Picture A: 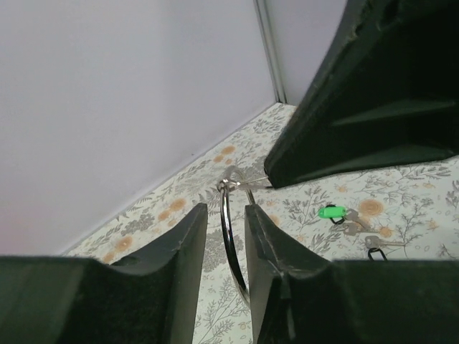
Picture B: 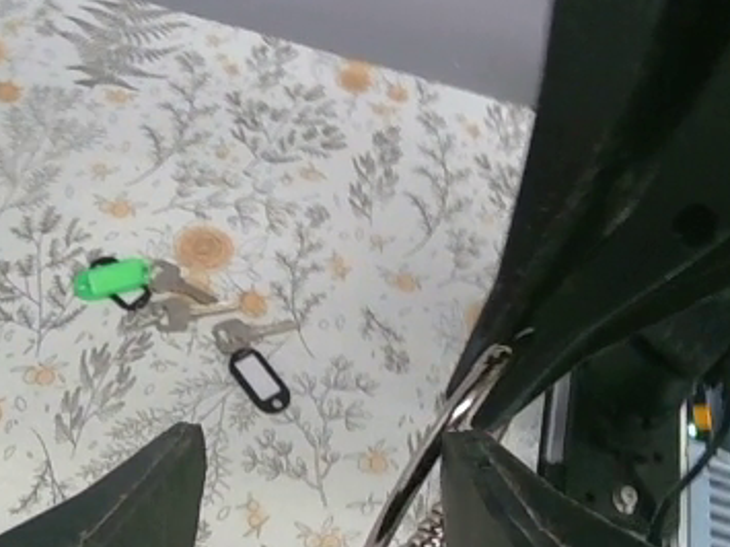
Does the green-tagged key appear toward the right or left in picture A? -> right
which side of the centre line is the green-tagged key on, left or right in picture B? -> left
